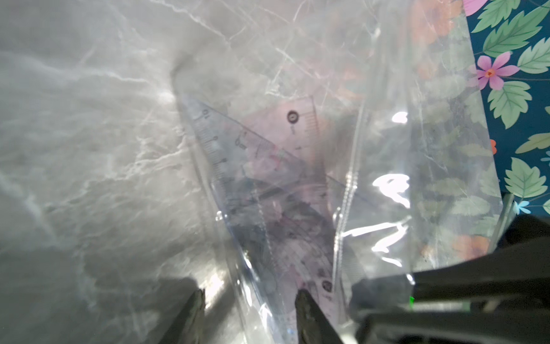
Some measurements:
farther object (pixel (123,189) | pixel (199,26)): pixel (199,26)
camera range to the bluish triangle at pixel (223,153): 10.2 cm
sensor-to-pixel (437,156) distance: 27.0 cm
